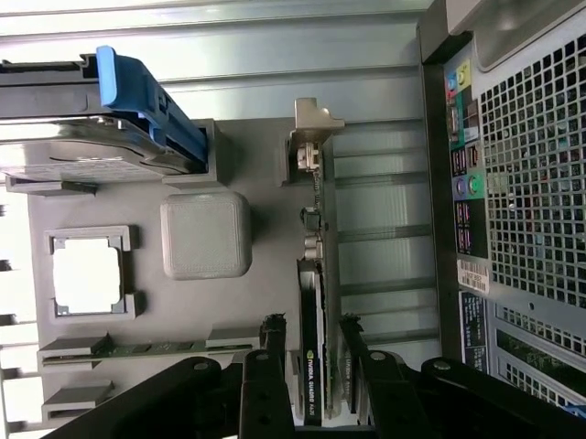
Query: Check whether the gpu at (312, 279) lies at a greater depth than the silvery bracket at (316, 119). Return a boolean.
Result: true
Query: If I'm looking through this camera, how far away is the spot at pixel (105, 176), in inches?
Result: 8.3
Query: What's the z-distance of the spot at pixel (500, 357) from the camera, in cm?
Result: 24.4
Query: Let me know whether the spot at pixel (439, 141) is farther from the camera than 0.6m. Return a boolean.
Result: false
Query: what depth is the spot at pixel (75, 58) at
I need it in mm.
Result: 260
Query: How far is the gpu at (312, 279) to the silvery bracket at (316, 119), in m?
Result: 0.084
